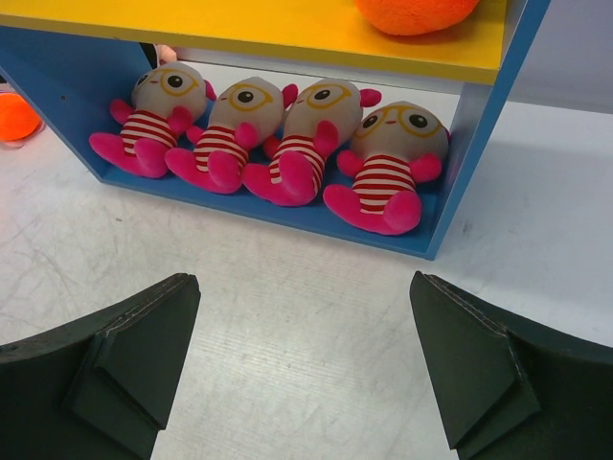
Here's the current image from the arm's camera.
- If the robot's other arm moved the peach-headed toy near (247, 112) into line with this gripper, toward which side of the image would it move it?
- Right
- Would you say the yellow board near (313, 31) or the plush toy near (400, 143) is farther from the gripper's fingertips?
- The plush toy
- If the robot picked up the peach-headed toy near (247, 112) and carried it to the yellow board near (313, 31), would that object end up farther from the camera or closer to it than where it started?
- Closer
